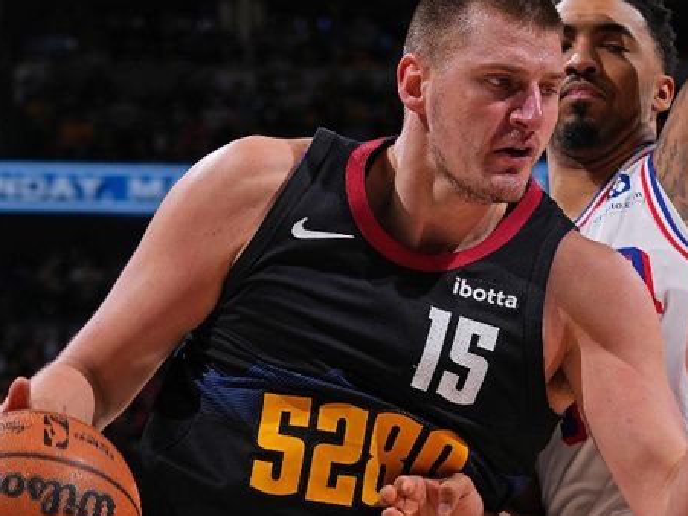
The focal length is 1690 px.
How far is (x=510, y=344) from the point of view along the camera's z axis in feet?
11.8

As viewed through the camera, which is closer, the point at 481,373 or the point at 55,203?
the point at 481,373

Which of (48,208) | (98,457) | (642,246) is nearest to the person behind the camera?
(98,457)

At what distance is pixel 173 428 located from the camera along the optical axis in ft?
12.1

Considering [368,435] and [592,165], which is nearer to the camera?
[368,435]

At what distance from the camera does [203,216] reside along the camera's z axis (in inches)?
143

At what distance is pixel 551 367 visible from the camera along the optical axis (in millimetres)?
3639

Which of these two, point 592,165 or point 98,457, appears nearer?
point 98,457

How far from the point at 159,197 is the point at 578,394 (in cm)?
1875

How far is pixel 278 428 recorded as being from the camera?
11.6 feet

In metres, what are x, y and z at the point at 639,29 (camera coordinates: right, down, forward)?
(0.77, -0.59, 4.42)

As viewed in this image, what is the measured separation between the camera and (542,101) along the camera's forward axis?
3522 mm

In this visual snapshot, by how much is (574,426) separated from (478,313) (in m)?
0.57

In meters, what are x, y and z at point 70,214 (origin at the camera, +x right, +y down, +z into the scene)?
(-3.92, -0.62, 24.07)

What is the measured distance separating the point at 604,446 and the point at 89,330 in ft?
3.67

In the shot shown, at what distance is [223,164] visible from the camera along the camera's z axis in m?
3.70

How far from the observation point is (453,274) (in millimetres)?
3637

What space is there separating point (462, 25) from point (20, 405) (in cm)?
122

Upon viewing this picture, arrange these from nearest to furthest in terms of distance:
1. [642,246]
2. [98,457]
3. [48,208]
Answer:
[98,457]
[642,246]
[48,208]

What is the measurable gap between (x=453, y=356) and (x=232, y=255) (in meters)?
0.53

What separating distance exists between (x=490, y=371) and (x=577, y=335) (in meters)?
0.20

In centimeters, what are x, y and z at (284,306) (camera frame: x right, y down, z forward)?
(-13, 10, 362)

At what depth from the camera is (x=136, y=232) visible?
24.6 meters
